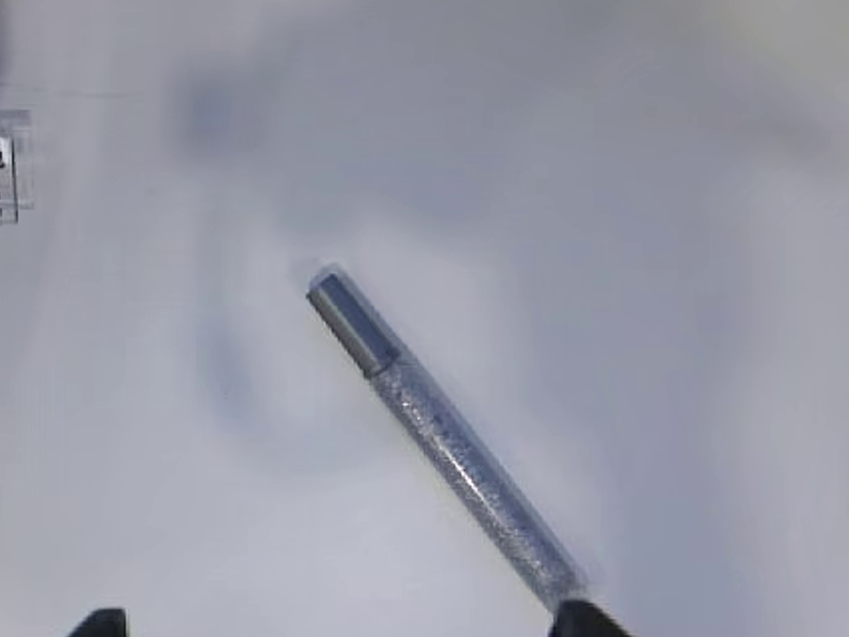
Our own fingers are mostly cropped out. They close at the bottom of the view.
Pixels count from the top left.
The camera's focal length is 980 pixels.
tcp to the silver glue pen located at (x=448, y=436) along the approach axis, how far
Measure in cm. 17.2cm in the pointing direction.
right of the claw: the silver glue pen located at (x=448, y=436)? Yes.
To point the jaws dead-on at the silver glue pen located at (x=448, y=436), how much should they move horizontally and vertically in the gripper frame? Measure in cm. Go 3.9cm right and 5.3cm down.
